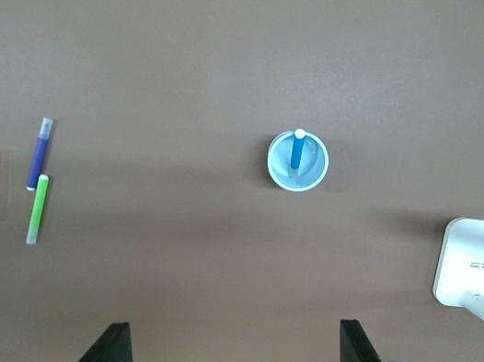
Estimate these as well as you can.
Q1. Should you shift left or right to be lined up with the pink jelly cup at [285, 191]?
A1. no pink jelly cup visible

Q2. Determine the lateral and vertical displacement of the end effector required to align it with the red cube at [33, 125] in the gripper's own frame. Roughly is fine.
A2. not visible

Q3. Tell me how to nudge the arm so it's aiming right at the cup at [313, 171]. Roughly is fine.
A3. right 103 millimetres, up 54 millimetres

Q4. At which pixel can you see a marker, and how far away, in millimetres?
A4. [295, 153], 572 millimetres

